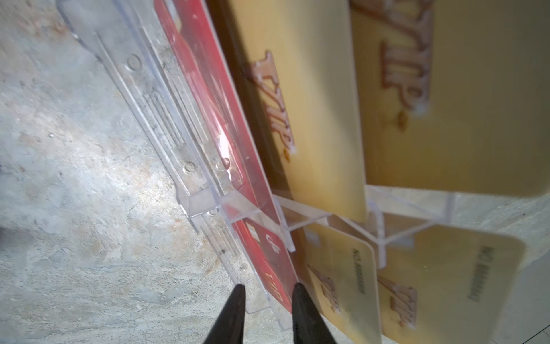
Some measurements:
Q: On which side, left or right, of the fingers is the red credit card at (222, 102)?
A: Left!
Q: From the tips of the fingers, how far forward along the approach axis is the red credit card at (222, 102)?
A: Something like 0.7 cm.
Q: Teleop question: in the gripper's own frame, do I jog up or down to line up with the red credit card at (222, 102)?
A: Go up.
